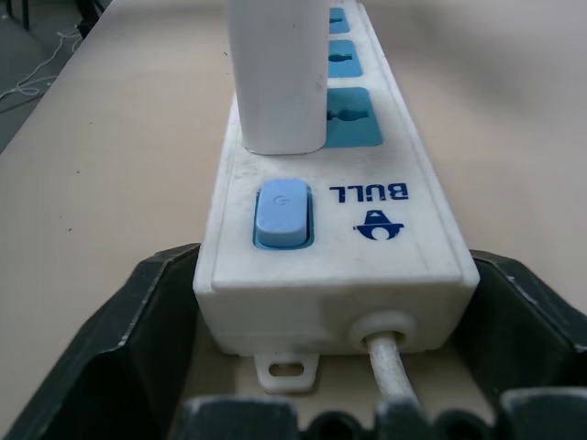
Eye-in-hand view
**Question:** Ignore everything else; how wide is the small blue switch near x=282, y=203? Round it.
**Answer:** Just about 1 centimetre.

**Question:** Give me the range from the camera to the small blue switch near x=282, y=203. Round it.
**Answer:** 8 centimetres or so.

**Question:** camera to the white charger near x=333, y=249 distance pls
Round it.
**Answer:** I'd estimate 7 centimetres.

